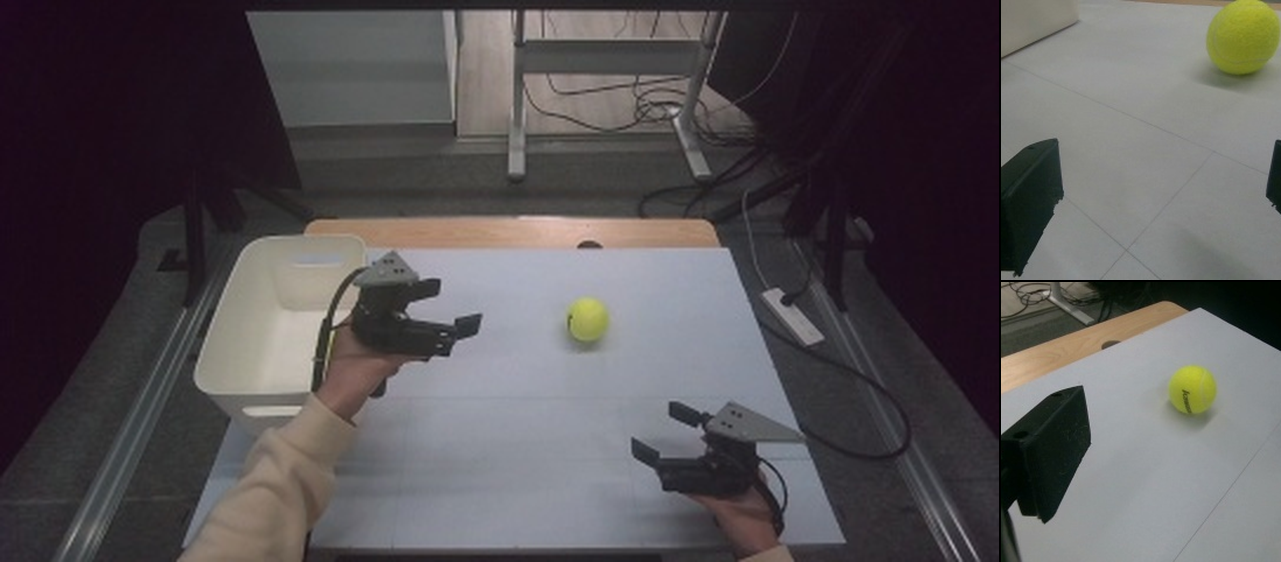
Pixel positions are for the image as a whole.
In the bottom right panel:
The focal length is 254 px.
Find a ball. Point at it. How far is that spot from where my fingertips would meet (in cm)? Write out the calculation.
Where the fingertips would meet: pixel (1186, 411), depth ≈ 10.8 cm
Ball: pixel (1194, 389), depth ≈ 32.1 cm
Forward = object depth - fingertip depth = 32.1 - 10.8 = 21.3 cm
Right of the fingertips ≈ 1.8 cm
Down from the fingertips ≈ -3.6 cm
Straight-line distance = √(forward² + right² + down²) = √(21.3² + 1.8² + (-3.6)²) = 21.7 cm
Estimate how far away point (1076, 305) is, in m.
1.859
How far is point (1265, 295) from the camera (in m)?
1.146
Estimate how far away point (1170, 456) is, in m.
0.314
